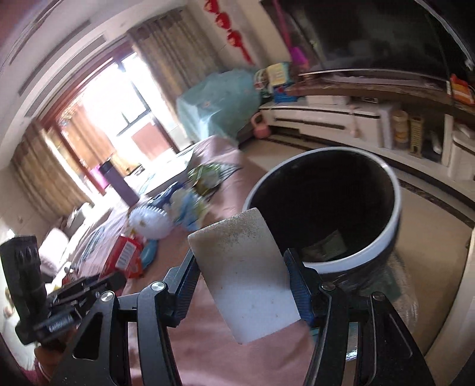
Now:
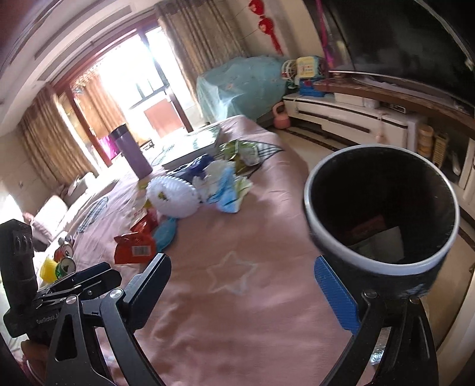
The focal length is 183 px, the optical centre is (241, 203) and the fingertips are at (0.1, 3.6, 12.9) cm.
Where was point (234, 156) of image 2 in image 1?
[196, 182]
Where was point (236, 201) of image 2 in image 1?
[196, 221]
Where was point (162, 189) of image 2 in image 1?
[141, 218]
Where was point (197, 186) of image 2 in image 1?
[167, 211]
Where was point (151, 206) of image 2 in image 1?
[136, 232]
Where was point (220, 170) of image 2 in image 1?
[181, 197]
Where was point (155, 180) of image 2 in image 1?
[135, 211]
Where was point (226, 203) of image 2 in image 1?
[188, 224]
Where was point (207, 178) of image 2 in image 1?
[172, 205]
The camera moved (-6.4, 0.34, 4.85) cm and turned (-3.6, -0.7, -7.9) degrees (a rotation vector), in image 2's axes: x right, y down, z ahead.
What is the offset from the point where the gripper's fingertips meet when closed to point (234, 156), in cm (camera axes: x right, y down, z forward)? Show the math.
Match in image 1: (196, 182)
Lens distortion: small
With the camera's turn undone = (196, 182) rotated by (3.6, 0.7, 7.9) degrees = (202, 164)
Parallax in x = 202 − 234 = -32 px
Pixels from centre = 202 − 241 = -39 px
Depth = (focal length × move right − pixels from centre × move ahead) / parallax = (183 × (-6.4) − (-39) × 4.85) / (-32) = (-1171.2 − (-189.15)) / (-32) = -982.05 / (-32) = 30.7 cm
Right of the camera ≈ -1.2 cm
Down from the camera ≈ -8.1 cm
Offset = (right, down, depth) − fingertips = (-1.2, -8.1, 30.7) − (0.1, 3.6, 12.9) = (-1.3, -11.7, 17.8) cm
Is that point where the fingertips would close? no
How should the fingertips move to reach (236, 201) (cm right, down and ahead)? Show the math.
Match in image 1: (196, 221)
Lens distortion: small
With the camera's turn undone = (196, 221) rotated by (3.6, 0.7, 7.9) degrees = (197, 203)
Parallax in x = 197 − 236 = -39 px
Pixels from centre = 197 − 241 = -44 px
Depth = (focal length × move right − pixels from centre × move ahead) / parallax = (183 × (-6.4) − (-44) × 4.85) / (-39) = (-1171.2 − (-213.4)) / (-39) = -957.8 / (-39) = 24.6 cm
Right of the camera = (x − centre x) × depth / focal length = (236 − 241) × 24.6 / 183 = -0.7 cm
Down from the camera = (y − centre y) × depth / focal length = (201 − 203) × 24.6 / 183 = -0.3 cm
Offset = (right, down, depth) − fingertips = (-0.7, -0.3, 24.6) − (0.1, 3.6, 12.9) = (-0.8, -3.9, 11.7) cm
Is that point where the fingertips would close? no
